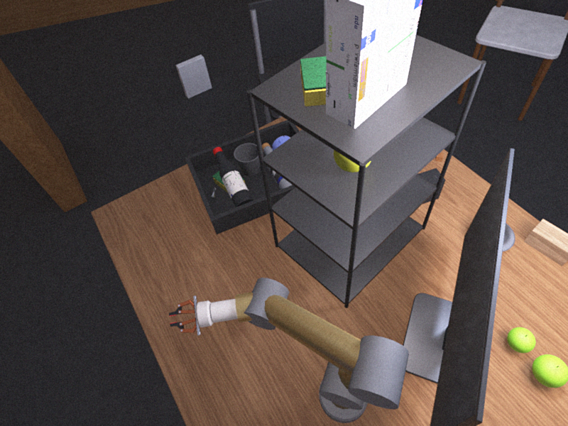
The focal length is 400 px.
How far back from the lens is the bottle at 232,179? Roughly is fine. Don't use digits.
One hundred twenty-seven centimetres.

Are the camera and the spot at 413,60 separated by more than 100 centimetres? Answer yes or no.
No.

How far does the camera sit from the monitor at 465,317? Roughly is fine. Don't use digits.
Seventy-nine centimetres.

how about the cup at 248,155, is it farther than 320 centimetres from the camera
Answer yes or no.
No.

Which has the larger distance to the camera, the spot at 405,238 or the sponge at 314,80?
The spot at 405,238.

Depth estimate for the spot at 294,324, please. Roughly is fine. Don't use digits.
Eighty-five centimetres.

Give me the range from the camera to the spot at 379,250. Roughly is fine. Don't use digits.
One hundred seventeen centimetres.

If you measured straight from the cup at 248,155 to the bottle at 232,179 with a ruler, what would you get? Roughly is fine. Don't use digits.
Seventeen centimetres.

